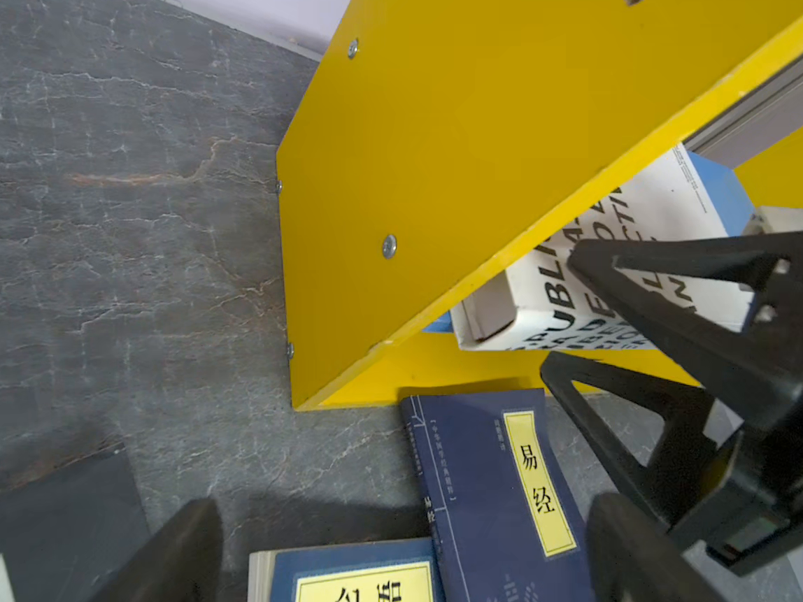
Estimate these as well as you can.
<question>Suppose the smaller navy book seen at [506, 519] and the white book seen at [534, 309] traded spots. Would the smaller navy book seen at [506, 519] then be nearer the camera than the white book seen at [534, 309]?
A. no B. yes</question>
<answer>B</answer>
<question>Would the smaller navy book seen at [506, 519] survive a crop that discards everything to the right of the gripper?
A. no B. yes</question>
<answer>A</answer>
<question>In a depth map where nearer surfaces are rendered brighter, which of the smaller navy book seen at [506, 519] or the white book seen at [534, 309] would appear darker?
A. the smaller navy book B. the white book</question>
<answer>A</answer>
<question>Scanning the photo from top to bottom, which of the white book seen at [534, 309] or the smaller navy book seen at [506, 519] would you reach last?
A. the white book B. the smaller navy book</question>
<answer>B</answer>
